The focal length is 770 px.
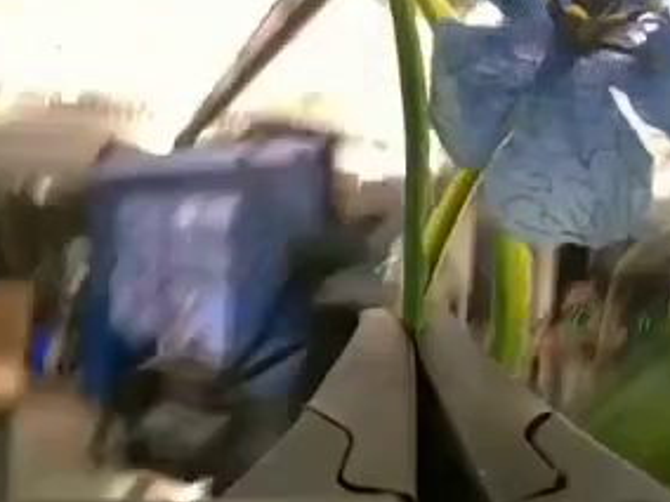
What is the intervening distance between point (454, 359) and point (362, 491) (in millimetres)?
31

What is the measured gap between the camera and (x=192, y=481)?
35.6cm

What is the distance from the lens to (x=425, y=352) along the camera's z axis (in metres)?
0.090

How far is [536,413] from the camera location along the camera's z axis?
73mm

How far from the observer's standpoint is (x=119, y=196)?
1.134 metres

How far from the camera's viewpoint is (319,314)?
42.5cm

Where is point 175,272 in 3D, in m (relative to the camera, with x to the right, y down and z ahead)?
(-0.203, 0.026, 0.972)

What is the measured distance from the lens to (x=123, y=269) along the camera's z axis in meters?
1.109

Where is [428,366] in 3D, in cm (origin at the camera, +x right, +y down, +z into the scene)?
(1.1, 1.3, 8.6)

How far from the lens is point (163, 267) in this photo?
3.292 ft

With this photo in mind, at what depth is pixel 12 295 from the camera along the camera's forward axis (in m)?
2.228

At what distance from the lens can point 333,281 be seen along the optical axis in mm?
448

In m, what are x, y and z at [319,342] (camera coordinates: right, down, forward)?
(-0.008, 0.051, 0.425)
